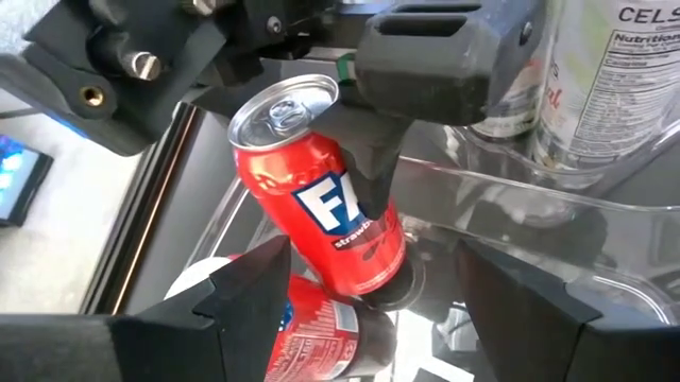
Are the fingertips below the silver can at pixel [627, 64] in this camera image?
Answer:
yes
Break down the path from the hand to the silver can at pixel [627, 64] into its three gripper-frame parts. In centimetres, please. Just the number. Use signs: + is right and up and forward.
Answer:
(+10.1, +5.8, +4.6)
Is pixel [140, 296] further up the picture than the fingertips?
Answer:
no
